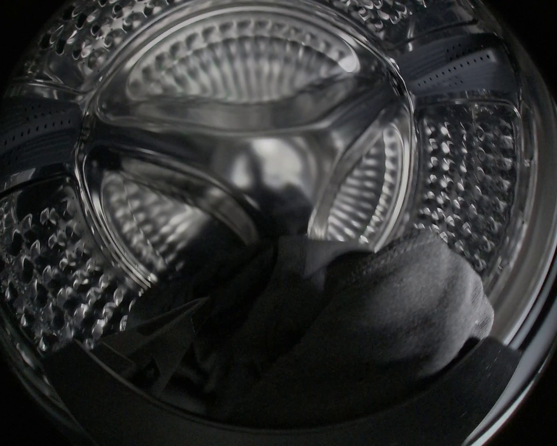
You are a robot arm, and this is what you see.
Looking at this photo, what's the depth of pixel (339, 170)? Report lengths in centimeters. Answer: 15.2 cm.
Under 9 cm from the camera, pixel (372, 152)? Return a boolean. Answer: False
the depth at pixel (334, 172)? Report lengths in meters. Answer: 0.150 m.
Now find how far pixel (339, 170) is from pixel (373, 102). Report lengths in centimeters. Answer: 12.3 cm.
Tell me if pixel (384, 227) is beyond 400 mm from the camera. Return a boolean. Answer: False
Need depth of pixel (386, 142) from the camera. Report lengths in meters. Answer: 0.189 m.
